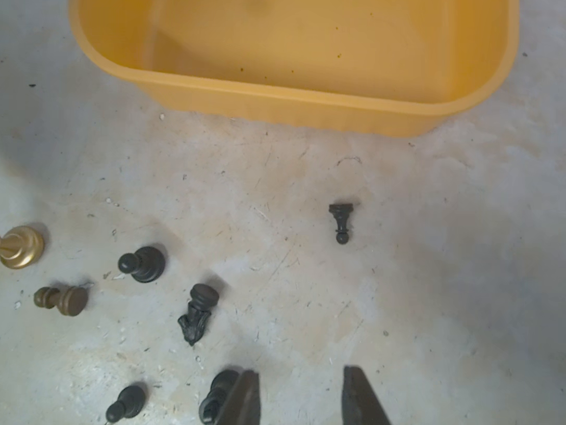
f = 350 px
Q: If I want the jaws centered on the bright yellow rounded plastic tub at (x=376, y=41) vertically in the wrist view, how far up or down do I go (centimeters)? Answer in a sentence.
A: In the eye-in-hand camera, the up/down gap between the gripper's aim and the bright yellow rounded plastic tub is 5.1 cm up.
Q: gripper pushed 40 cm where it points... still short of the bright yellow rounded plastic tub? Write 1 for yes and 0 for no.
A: 0
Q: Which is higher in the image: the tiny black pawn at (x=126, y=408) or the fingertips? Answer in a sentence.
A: The fingertips are higher in the image.
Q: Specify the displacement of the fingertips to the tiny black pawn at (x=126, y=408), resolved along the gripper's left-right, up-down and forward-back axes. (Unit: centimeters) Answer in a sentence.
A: The three-part move needed to put the fingertips on the tiny black pawn at (x=126, y=408) is 9.7 cm left, 10.7 cm down and 5.3 cm forward.
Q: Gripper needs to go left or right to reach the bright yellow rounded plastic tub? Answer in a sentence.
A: Relative to the end effector, the bright yellow rounded plastic tub falls on the right.
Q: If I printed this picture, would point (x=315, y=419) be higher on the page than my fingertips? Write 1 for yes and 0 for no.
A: 0.
